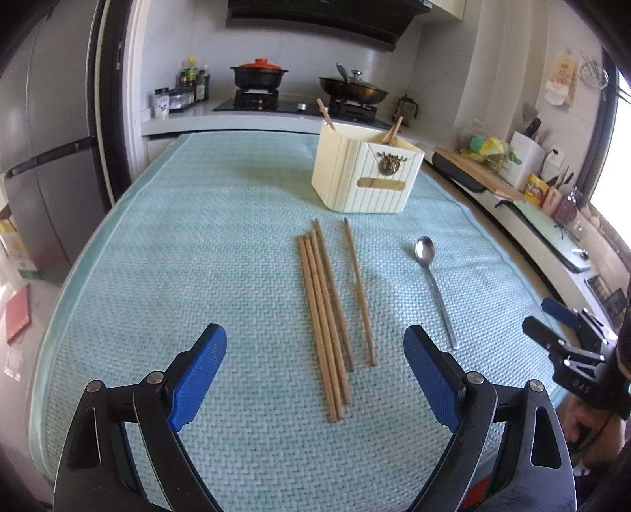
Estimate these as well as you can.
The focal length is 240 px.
From the camera's point of view, how much farther is the point at (301, 105) than the point at (323, 243)? [cm] Round it. -> 47 cm
Estimate the distance from the camera to the point at (221, 121). [cm] Round it. -> 66 cm
What's the spatial distance between the point at (301, 105) and the point at (374, 380)? [cm] Round it. -> 92 cm
Please report the distance between the lens and the point at (374, 380). [cm] Round it. -> 19 cm
Which of the point at (242, 247) and the point at (160, 272) is at the greater distance from the camera? -> The point at (242, 247)
